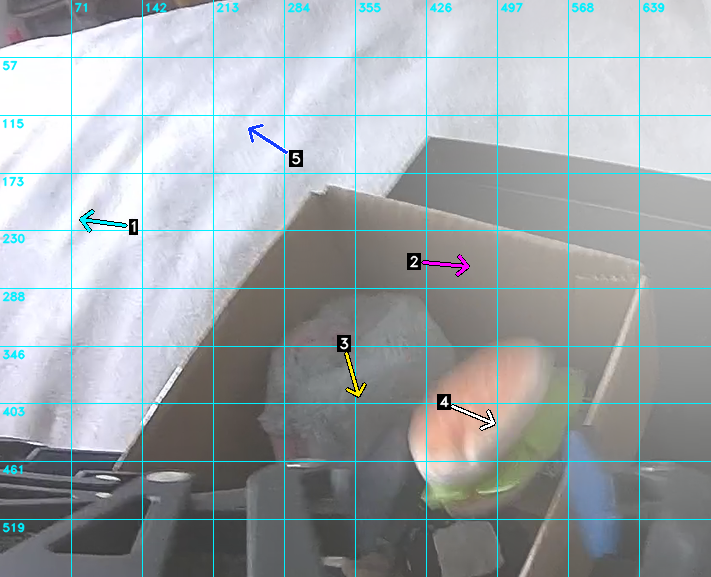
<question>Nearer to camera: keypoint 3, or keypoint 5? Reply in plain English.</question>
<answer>In the depth comparison of keypoint 3 and keypoint 5, the closer one is keypoint 3.</answer>
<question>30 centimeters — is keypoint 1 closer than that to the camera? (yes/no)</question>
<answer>no</answer>
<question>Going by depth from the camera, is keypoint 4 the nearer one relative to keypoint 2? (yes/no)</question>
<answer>yes</answer>
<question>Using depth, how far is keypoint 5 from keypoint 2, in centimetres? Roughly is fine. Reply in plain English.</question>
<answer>The segment joining keypoint 5 and keypoint 2 has a length of 31 centimeters.</answer>
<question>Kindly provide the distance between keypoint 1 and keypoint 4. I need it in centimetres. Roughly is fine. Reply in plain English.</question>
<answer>The straight-line distance between keypoint 1 and keypoint 4 is 47 centimeters.</answer>
